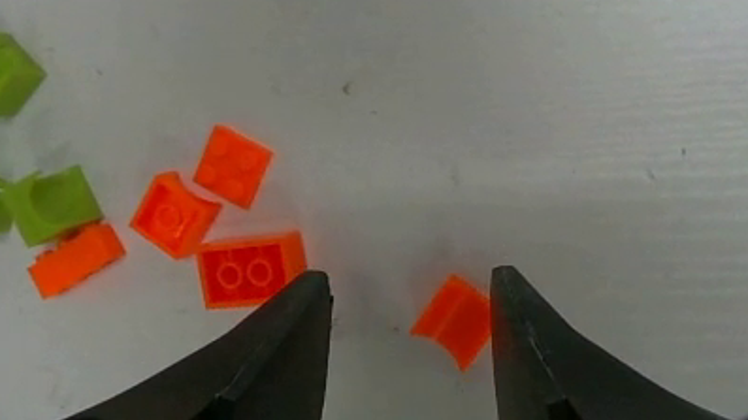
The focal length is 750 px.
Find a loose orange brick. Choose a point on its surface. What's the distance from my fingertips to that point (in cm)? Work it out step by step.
Where the fingertips would meet: at (409, 284), depth ≈ 14.9 cm
Loose orange brick: at (451, 319), depth ≈ 17.9 cm
Forward = object depth − fingertip depth = 17.9 − 14.9 = 3.0 cm
Right of the fingertips ≈ 0.9 cm
Down from the fingertips ≈ 1.2 cm
Total distance = √(forward² + right² + down²) = √(3.0² + 0.9² + 1.2²) = 3.4 cm
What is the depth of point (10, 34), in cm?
19.5
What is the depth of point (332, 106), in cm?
18.0
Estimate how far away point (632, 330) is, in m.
0.173
